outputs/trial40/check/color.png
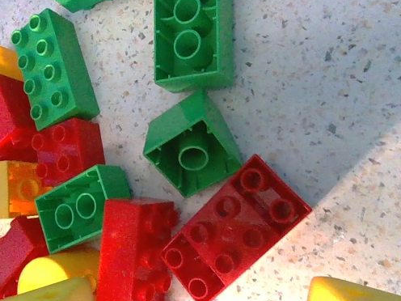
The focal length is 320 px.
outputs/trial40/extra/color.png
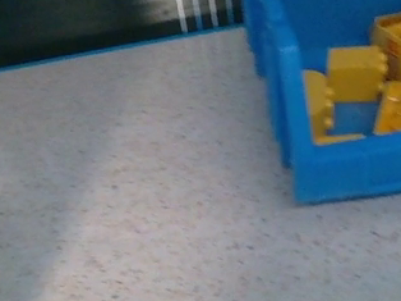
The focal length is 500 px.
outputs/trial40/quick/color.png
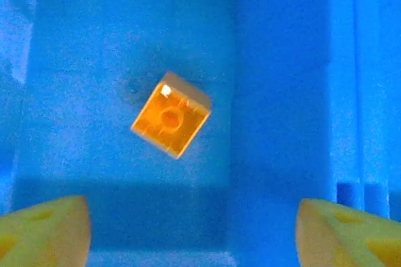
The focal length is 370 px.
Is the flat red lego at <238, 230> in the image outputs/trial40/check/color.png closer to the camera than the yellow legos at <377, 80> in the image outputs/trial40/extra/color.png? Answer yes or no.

yes

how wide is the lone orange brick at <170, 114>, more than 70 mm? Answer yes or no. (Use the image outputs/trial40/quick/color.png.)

no

